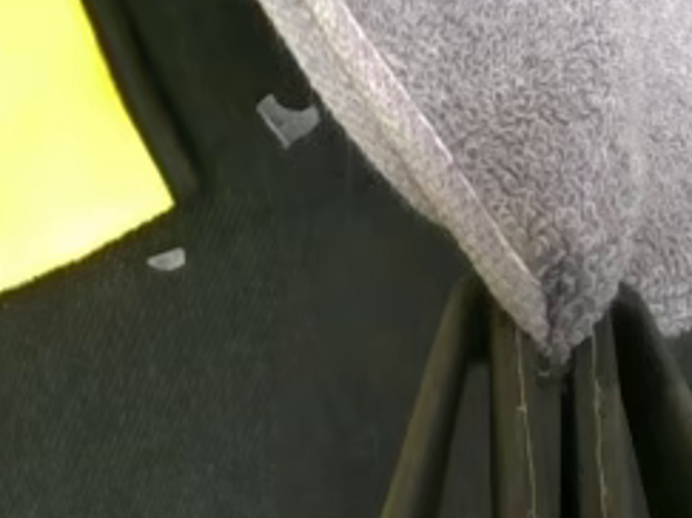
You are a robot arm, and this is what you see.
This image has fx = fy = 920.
pixel (58, 411) depth = 22.6 centimeters
camera depth of pixel (206, 303) = 23.6 centimeters
estimated depth of pixel (260, 129) = 24.0 centimeters
pixel (146, 231) distance to camera = 23.2 centimeters
